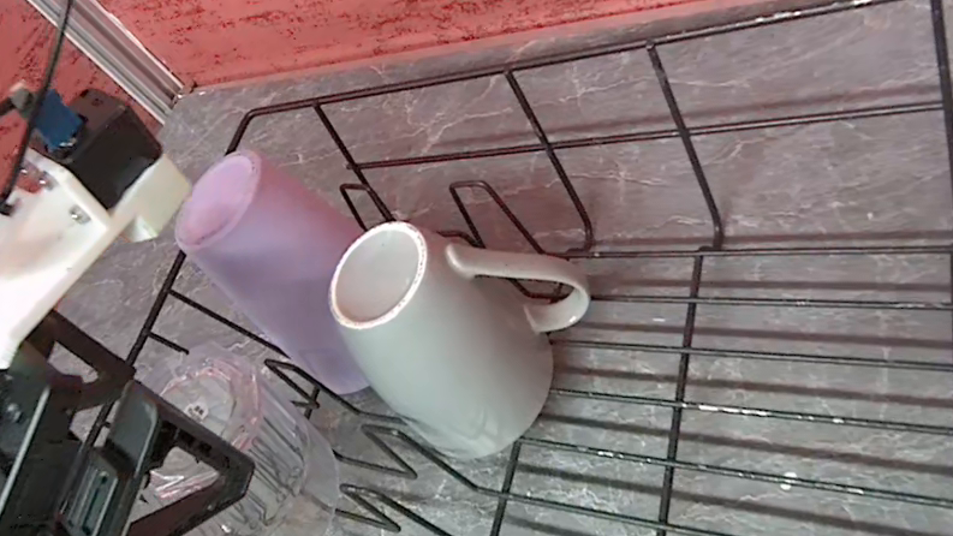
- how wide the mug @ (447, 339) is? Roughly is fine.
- 3 inches
